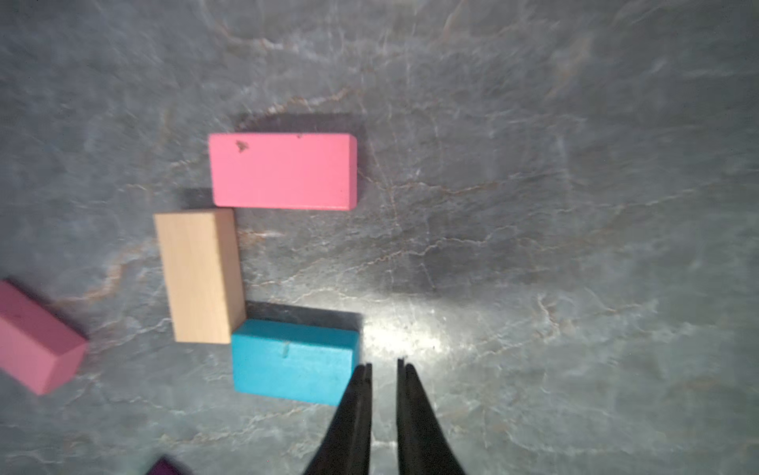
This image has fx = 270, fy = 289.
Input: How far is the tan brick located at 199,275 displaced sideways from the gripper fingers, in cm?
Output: left by 8.4
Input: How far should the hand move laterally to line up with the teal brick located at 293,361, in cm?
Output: left by 4.1
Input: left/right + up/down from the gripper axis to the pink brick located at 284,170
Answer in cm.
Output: left by 4.0, up by 6.0
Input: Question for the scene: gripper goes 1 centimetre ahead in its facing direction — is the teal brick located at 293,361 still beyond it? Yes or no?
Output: Yes.
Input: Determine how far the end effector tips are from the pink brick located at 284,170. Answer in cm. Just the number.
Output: 8.6
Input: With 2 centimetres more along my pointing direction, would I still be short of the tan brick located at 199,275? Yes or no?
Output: Yes.
